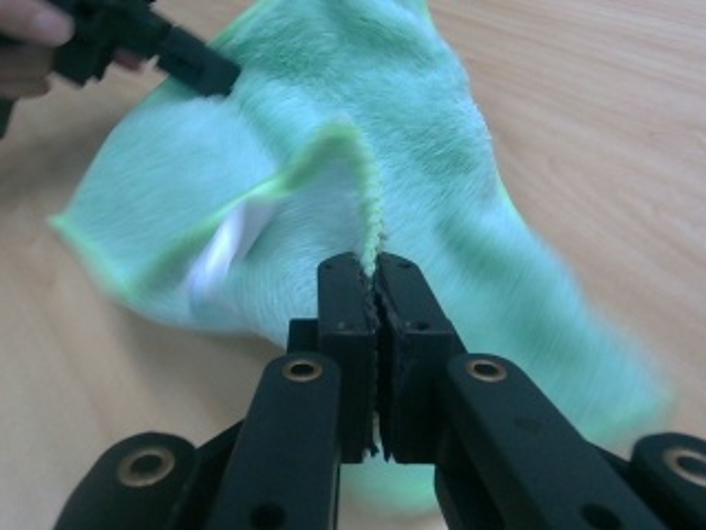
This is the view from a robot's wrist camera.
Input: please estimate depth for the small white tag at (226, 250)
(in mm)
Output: 165
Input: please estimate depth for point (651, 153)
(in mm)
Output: 251
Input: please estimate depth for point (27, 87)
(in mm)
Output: 251
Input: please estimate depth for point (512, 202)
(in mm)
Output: 239
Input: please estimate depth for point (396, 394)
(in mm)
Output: 78
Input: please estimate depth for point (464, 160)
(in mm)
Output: 219
